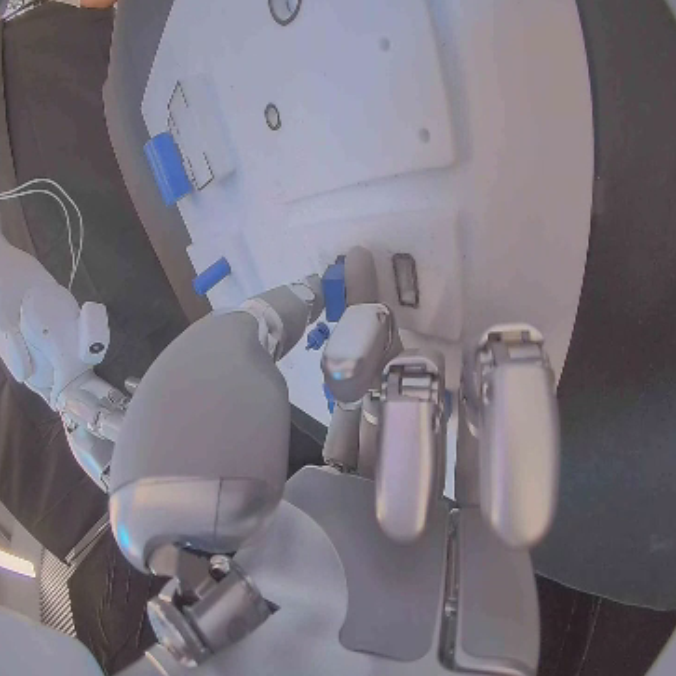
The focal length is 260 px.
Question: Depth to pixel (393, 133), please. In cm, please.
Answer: 8 cm

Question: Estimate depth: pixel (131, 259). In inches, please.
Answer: 31 in

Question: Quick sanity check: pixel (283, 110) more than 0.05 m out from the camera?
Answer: Yes

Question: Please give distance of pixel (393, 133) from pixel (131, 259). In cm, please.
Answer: 113 cm

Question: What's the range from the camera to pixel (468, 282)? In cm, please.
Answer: 10 cm

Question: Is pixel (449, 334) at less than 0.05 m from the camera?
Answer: No

